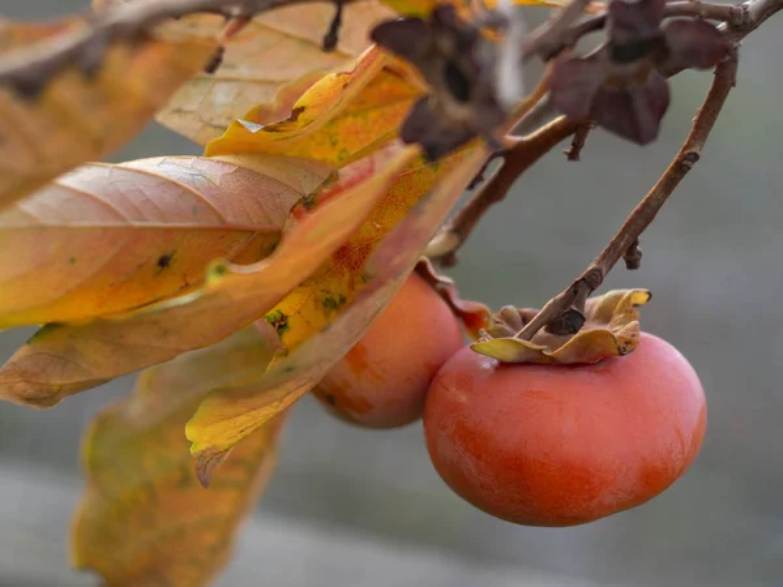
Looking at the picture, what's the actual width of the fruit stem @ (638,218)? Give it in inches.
0.2
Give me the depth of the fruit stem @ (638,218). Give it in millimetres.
374
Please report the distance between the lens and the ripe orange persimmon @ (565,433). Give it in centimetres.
36.1
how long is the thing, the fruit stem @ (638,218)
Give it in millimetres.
94
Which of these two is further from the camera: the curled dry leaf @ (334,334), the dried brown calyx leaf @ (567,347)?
dried brown calyx leaf
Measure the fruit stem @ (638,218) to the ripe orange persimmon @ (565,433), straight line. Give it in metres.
0.061
